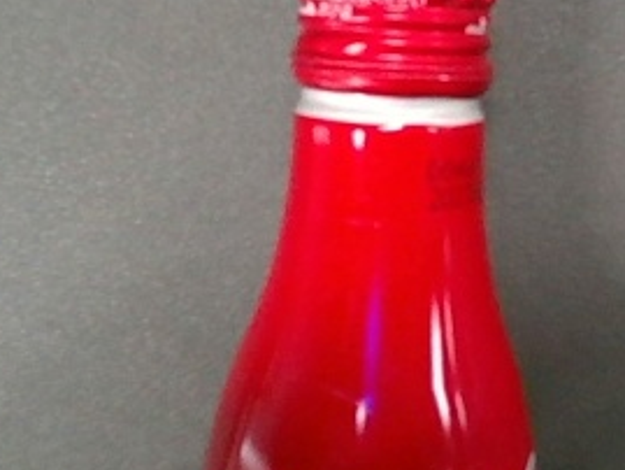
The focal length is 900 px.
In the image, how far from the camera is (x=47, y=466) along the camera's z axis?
177mm

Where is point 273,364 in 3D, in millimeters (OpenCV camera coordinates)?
(-5, 18, 128)

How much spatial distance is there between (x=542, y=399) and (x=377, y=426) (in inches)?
1.90

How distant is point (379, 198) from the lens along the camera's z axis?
0.402ft

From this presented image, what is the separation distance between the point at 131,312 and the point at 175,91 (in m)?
0.040

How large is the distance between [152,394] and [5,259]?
1.39 inches

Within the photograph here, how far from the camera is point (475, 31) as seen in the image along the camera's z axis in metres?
0.123

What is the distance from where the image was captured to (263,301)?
13.7cm

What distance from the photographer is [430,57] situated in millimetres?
120

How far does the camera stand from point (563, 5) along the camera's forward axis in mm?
142

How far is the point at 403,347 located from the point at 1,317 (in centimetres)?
8.5

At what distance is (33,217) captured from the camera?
168 millimetres

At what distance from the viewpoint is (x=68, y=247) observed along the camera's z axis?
0.550ft

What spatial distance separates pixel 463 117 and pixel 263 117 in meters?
0.043

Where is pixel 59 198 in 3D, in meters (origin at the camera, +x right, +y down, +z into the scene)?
(-0.044, -0.007, 0.166)

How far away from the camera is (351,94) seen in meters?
0.122

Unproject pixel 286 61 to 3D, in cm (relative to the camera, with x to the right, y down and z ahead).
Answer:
(-0.4, -2.9, 15.3)

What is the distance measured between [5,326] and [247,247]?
0.047 meters
